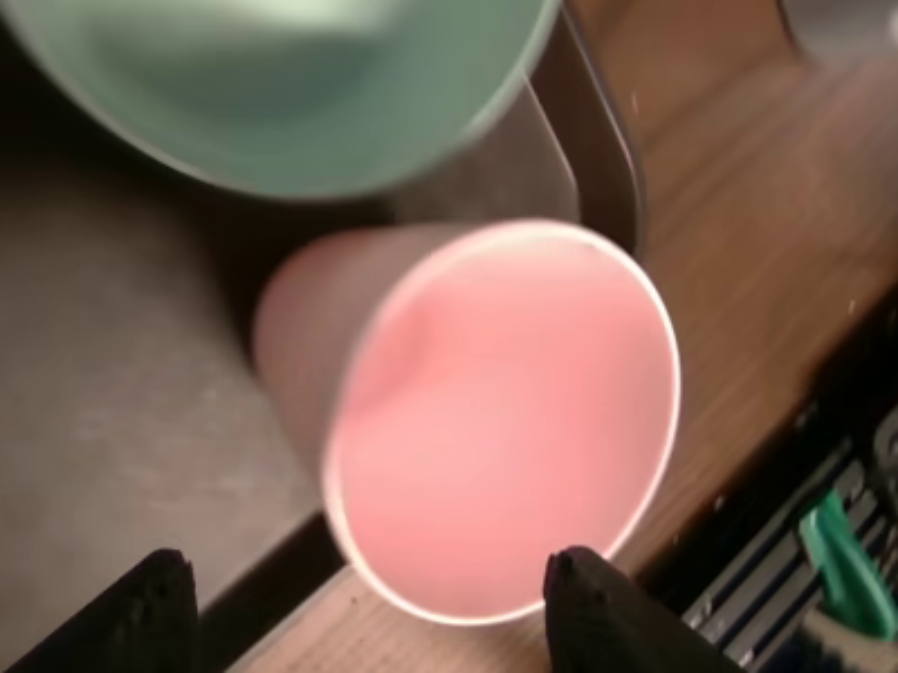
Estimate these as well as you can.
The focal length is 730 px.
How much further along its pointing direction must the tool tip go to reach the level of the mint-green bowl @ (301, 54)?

about 0.128 m

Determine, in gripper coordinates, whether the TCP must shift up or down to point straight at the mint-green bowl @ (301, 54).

up

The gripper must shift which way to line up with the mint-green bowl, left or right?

left

